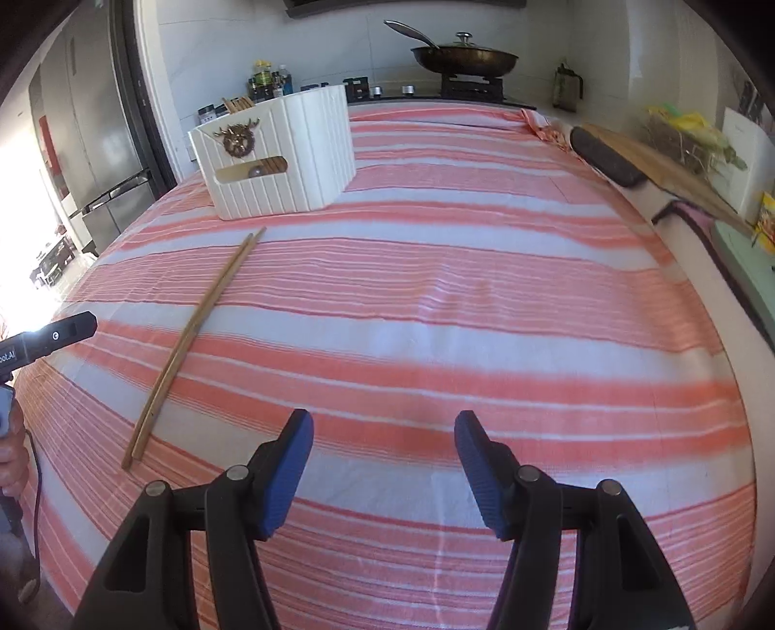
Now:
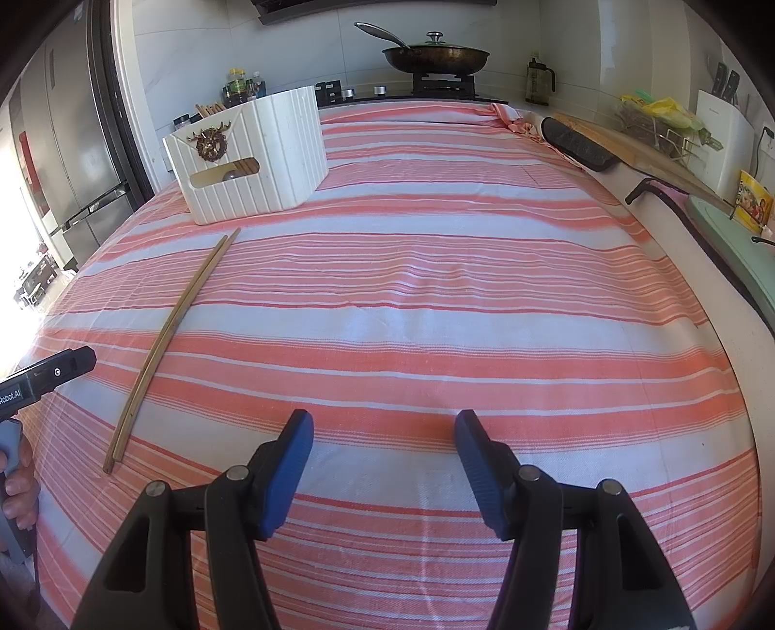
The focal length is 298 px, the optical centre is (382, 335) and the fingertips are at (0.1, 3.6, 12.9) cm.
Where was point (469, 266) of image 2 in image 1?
[496, 283]
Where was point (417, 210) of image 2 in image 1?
[445, 219]
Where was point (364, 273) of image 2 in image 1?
[392, 284]
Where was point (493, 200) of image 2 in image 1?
[521, 213]
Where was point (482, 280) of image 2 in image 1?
[508, 299]
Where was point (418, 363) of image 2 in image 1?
[443, 382]
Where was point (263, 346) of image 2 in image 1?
[289, 354]
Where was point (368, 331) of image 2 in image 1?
[395, 345]
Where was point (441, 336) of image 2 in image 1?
[466, 355]
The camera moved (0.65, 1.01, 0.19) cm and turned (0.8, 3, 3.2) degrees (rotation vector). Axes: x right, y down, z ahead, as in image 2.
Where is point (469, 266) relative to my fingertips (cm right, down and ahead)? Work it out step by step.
In image 1: (496, 283)
Lens distortion: small
Corrected for the turn = (496, 283) rotated by (-0.8, -3, -3.2) degrees = (475, 282)
Parallax in y = 282 - 266 = 16 px
Pixels from centre = 282 - 335 = -53 px
Depth = (focal length * move down - pixels from centre * move ahead) / parallax = (298 * 1.01 - (-53) * 0.19) / 16 = (300.98 - (-10.07)) / 16 = 311.05 / 16 = 19.4 cm
Right of the camera ≈ 6.0 cm
Down from the camera ≈ -4.7 cm
From the fingertips = (right, down, depth) - fingertips = (6.0, -4.7, 19.4) - (0.1, 3.6, 12.9) = (5.9, -8.3, 6.5) cm
Would the fingertips close on that exact spot? no
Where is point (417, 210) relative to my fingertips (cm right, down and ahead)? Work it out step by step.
In image 1: (445, 219)
Lens distortion: too large to triangulate
Depth by eye ≈ 24.7 cm
Right of the camera ≈ 3.1 cm
Down from the camera ≈ -11.1 cm
From the fingertips = (right, down, depth) - fingertips = (3.1, -11.1, 24.7) - (0.1, 3.6, 12.9) = (3.0, -14.7, 11.8) cm
Would the fingertips close on that exact spot? no
